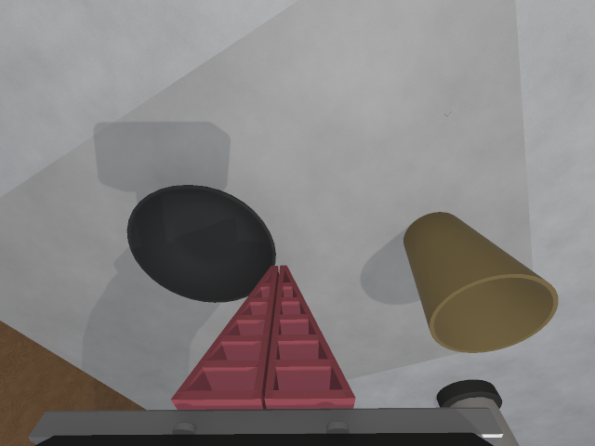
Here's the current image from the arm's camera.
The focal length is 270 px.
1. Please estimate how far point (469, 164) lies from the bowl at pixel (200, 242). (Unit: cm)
26.4 centimetres.
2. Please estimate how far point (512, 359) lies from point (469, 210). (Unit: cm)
28.0 centimetres.
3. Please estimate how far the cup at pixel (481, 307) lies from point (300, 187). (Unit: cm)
18.7 centimetres.
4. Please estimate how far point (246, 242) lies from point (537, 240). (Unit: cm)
29.7 centimetres.
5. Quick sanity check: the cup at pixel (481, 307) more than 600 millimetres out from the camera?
No.
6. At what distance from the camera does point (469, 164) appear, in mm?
230 millimetres.
